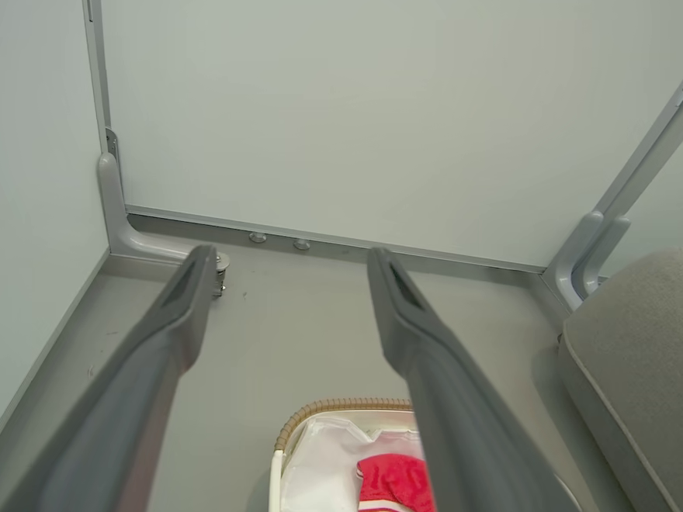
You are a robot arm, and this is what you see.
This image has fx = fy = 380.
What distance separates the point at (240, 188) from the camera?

Roughly 700 millimeters.

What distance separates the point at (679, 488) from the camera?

Roughly 493 millimeters.

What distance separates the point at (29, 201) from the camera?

Roughly 349 millimeters.

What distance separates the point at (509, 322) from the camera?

Roughly 864 millimeters.

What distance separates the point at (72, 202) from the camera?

Roughly 444 millimeters.

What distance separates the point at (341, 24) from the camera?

Roughly 549 millimeters.

